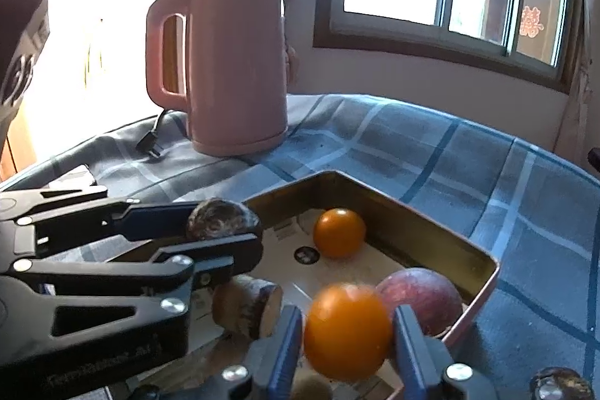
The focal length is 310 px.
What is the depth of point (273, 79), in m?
0.35
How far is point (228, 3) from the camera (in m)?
0.26
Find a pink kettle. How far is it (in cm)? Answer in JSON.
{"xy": [233, 98], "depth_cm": 33.2}
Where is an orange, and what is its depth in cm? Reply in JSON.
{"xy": [349, 331], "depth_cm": 9.9}
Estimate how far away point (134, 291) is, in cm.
8.3
